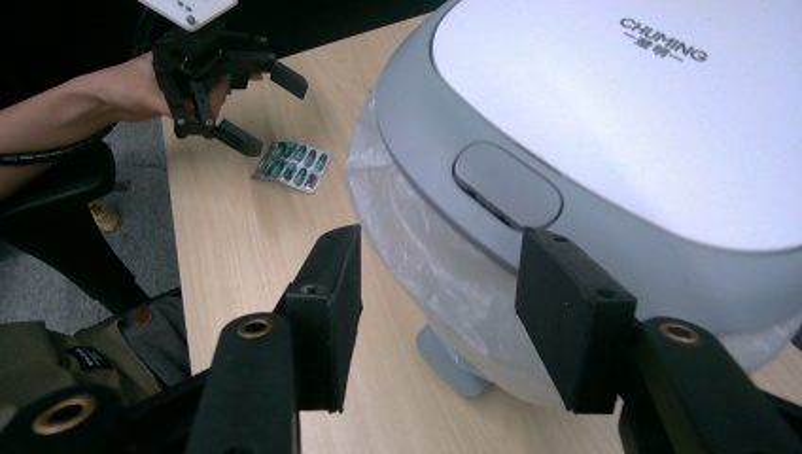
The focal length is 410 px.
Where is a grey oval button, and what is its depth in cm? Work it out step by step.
Position in the image: (505, 184)
Opposite edges: (461, 155), (553, 219)
Size in pixels = sqrt((553 - 461)^2 + (219 - 155)^2) = 112 px
Actual size: about 3.9 cm
Distance = focal length * actual size / size in pixels = 410 * 3.9 / 112 = 14.3 cm
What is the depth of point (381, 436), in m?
0.33
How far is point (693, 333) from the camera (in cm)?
6.6
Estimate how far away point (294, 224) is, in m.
0.43
